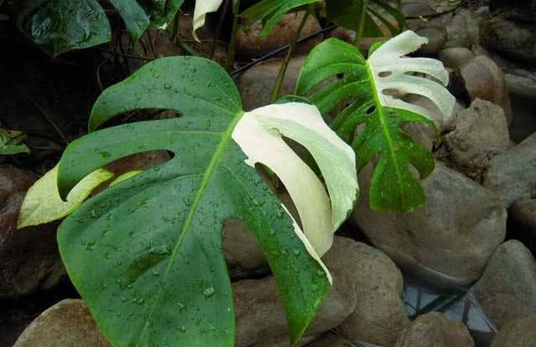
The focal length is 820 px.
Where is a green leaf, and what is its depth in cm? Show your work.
Location: (191, 205)
Edge pixels: (80, 293), (319, 117)
Size in the image = √((319 − 80)² + (293 − 117)²) = 297 px
Real size ≈ 31.9 cm
Depth = focal length × real size ÷ size in the image = 820 × 31.9 ÷ 297 = 88.1 cm
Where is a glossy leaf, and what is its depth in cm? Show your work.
Location: (380, 110)
Edge pixels: (350, 44), (420, 207)
Size in the image = √((420 − 350)² + (207 − 44)²) = 177 px
Real size ≈ 25.4 cm
Depth = focal length × real size ÷ size in the image = 820 × 25.4 ÷ 177 = 117.7 cm
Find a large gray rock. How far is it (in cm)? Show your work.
Location: (439, 230)
Edge pixels: (353, 221), (504, 233)
Size in the image = √((504 − 353)² + (233 − 221)²) = 151 px
Real size ≈ 28.1 cm
Depth = focal length × real size ÷ size in the image = 820 × 28.1 ÷ 151 = 152.6 cm
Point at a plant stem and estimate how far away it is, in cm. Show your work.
Location: (286, 60)
Edge pixels: (270, 101), (307, 11)
Size in the image = √((307 − 270)² + (101 − 11)²) = 97 px
Real size ≈ 16.9 cm
Depth = focal length × real size ÷ size in the image = 820 × 16.9 ÷ 97 = 142.9 cm
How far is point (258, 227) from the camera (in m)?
0.883
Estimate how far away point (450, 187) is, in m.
1.517
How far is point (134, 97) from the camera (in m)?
0.998
